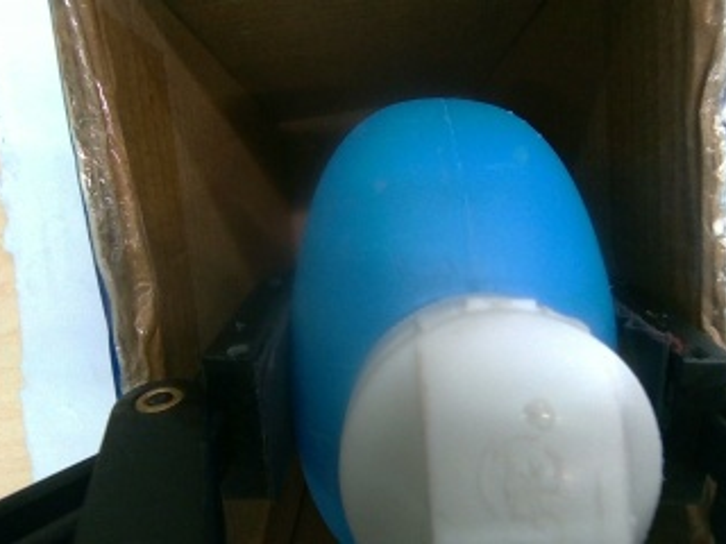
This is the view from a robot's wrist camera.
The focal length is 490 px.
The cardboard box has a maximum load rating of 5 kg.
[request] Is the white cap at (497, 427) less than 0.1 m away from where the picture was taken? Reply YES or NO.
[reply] YES
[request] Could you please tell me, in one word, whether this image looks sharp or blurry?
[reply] Blurry
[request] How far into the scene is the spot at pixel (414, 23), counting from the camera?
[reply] Maybe 0.136 m.
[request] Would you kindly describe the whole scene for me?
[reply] A blue bottle with a white cap is held between the black jaws of a gripper. Behind and around it is an open cardboard box with shiny tape along its edges. A pale surface is visible outside the box on the left.
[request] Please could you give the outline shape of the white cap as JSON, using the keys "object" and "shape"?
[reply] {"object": "white cap", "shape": "round"}
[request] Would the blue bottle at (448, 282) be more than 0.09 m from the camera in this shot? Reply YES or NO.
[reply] NO
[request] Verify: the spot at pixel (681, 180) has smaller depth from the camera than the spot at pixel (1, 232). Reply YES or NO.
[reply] YES
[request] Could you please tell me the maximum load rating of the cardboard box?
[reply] It is 5 kg.
